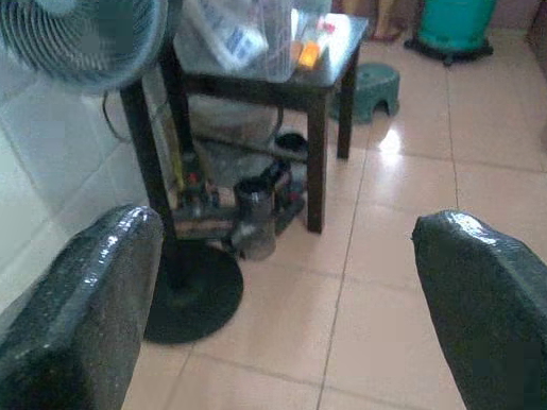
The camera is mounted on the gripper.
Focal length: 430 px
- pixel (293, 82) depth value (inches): 33.4
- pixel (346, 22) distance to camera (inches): 41.9
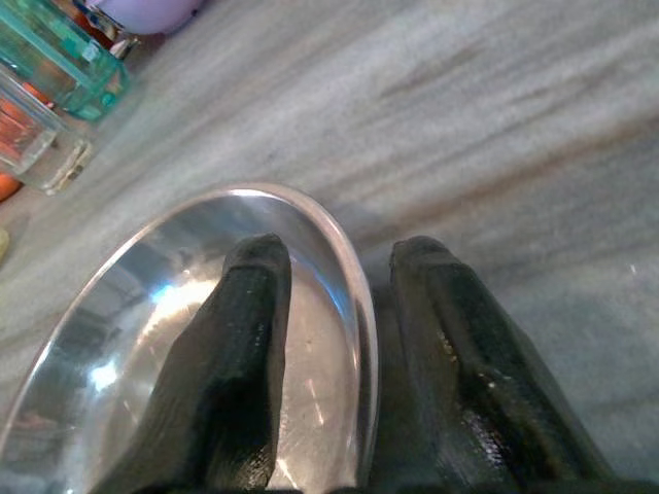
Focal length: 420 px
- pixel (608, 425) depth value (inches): 3.3
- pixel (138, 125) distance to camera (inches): 13.8
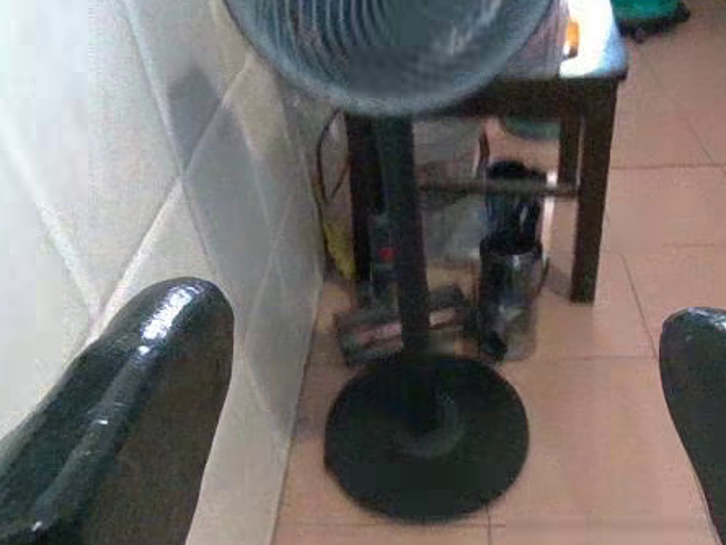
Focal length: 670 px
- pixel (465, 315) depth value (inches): 41.0
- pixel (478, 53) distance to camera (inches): 18.7
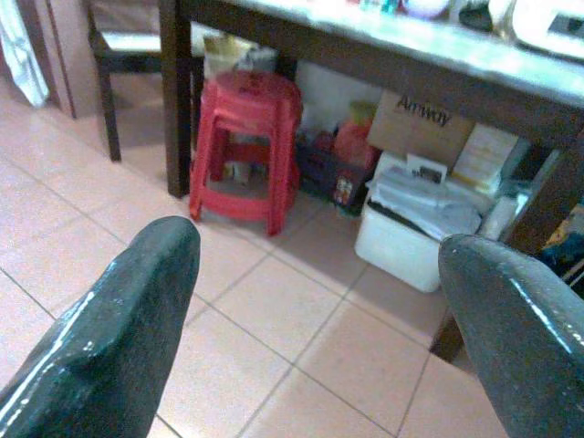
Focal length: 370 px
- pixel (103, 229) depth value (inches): 46.4
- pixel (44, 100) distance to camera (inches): 68.7
